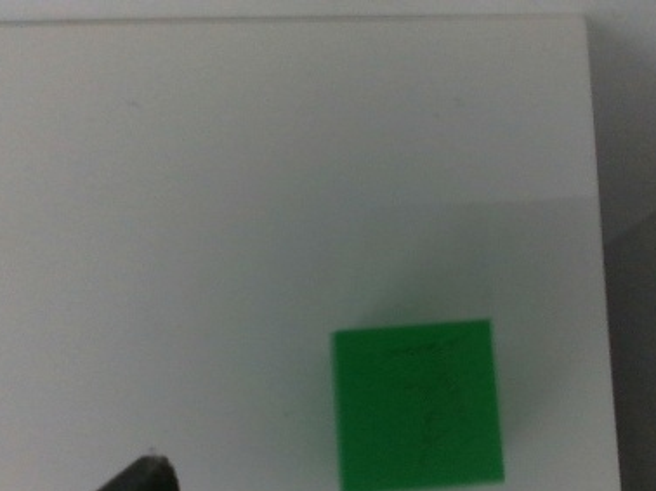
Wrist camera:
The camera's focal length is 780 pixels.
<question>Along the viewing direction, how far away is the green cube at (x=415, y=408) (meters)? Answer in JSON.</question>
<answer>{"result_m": 0.235}</answer>
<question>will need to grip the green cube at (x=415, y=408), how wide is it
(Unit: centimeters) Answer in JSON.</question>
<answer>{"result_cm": 4.8}</answer>
